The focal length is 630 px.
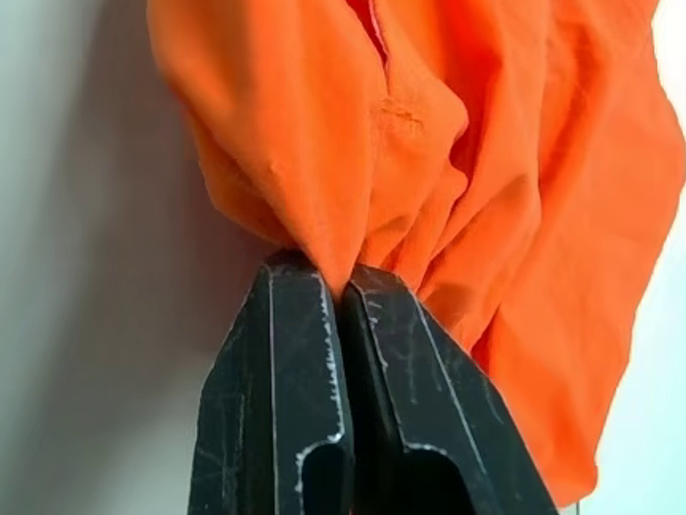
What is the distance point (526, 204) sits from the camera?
13.4cm

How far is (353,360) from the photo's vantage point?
71 millimetres

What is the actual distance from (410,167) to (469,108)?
3.4 centimetres

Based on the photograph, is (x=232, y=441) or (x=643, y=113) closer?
(x=232, y=441)

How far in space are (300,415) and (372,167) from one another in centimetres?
4.0

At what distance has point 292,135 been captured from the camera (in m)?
0.08

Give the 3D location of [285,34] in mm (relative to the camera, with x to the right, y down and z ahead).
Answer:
(-7, -28, 78)

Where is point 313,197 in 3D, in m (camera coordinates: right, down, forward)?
(-0.004, -0.008, 0.080)

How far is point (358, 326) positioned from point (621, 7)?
0.24 metres

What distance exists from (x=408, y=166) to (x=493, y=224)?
0.04m

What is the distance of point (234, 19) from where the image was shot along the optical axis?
0.256 feet

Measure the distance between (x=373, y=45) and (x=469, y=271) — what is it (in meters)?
0.05

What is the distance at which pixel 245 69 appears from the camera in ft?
0.26

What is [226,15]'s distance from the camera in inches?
3.09

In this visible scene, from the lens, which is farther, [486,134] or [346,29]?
[486,134]

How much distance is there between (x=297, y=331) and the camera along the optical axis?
0.226 ft

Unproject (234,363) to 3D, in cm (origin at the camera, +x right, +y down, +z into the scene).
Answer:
(-1.2, 1.1, 6.8)

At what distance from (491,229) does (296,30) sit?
0.06 metres

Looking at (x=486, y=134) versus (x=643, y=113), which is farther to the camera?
(x=643, y=113)

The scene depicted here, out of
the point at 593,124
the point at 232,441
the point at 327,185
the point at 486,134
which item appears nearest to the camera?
the point at 232,441

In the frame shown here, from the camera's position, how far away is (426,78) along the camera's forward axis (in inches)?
4.09

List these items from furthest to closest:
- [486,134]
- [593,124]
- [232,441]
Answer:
1. [593,124]
2. [486,134]
3. [232,441]

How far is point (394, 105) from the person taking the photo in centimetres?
9.6
